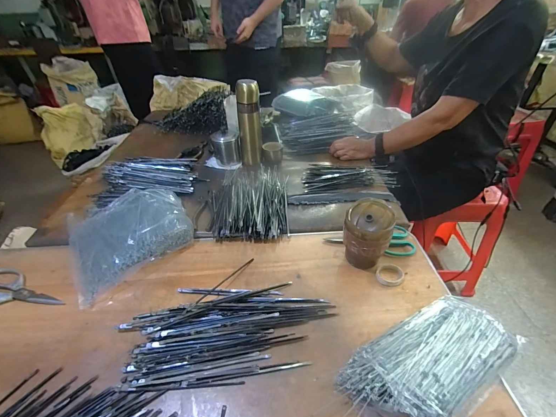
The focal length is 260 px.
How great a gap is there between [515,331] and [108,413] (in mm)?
1342

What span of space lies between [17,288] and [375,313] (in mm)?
652

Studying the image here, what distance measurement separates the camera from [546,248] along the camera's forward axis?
136.7cm

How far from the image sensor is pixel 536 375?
873 mm

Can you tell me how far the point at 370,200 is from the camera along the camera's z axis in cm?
49.4

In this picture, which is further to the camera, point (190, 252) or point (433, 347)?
point (190, 252)

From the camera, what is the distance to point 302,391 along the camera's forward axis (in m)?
0.350

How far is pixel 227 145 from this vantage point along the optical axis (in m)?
0.813

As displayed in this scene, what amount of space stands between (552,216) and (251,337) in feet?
6.591

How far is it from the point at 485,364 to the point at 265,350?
29.1 centimetres

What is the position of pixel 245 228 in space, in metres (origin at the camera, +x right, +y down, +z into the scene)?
(-0.071, 0.043, 0.580)

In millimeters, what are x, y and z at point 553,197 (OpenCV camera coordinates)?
(1634, -65, 1516)

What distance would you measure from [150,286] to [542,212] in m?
2.157

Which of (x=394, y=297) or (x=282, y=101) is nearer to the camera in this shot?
(x=394, y=297)

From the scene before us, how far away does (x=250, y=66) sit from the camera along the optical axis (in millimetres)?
1718

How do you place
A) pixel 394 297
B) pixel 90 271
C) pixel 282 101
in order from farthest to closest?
pixel 282 101 > pixel 90 271 > pixel 394 297

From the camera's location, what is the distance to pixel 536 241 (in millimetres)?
1407

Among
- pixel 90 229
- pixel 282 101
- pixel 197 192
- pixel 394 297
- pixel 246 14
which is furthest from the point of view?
pixel 246 14

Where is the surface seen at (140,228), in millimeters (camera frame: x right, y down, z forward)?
(-282, 41, 552)

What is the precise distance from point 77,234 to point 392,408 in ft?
2.221

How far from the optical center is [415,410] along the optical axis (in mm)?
288

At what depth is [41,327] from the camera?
451mm

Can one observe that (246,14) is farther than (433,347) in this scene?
Yes
